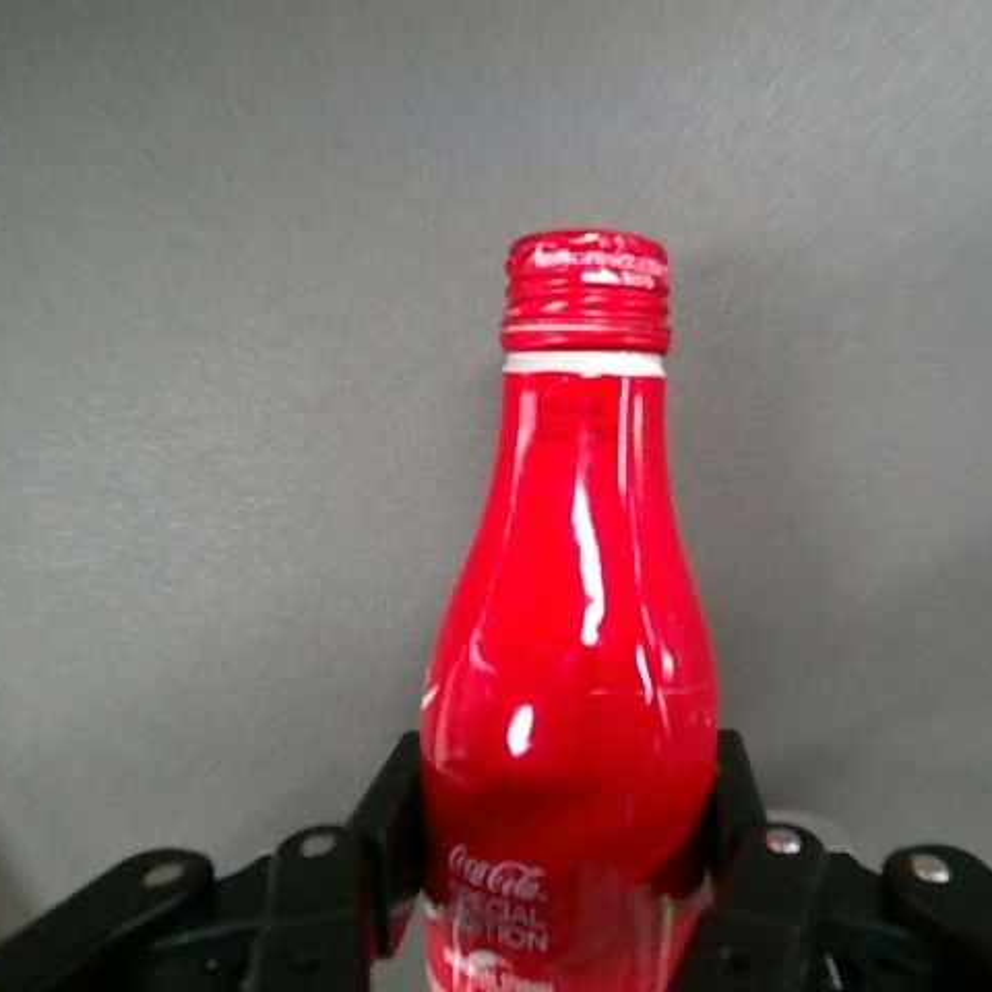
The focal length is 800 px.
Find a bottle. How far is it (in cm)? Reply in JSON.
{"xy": [567, 732], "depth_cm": 11.9}
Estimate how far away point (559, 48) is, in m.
0.171
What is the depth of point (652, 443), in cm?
12.9
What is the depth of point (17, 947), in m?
0.087
